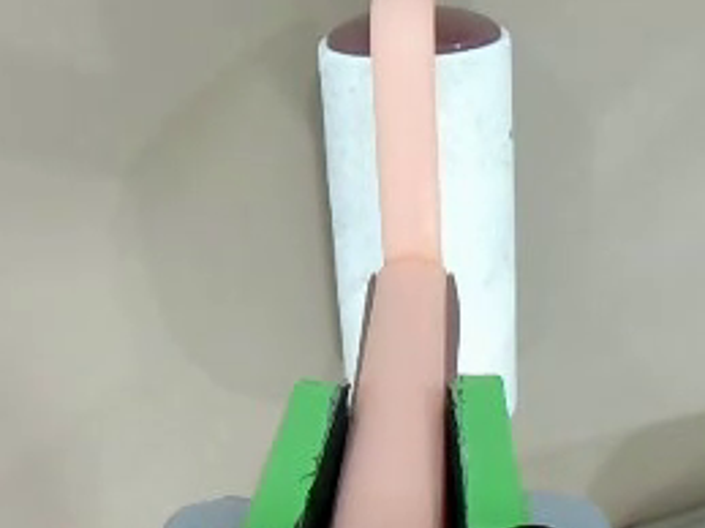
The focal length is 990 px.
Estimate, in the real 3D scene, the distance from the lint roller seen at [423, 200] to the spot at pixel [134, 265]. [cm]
Roughly 9.6cm.
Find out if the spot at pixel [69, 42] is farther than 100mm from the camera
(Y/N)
Y.
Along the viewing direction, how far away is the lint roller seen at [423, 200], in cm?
Roughly 18.7cm.
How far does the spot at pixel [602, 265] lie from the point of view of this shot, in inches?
Roughly 11.4in.
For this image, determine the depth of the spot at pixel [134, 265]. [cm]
Roughly 25.1cm.
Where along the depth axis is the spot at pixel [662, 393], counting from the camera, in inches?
Roughly 12.3in.
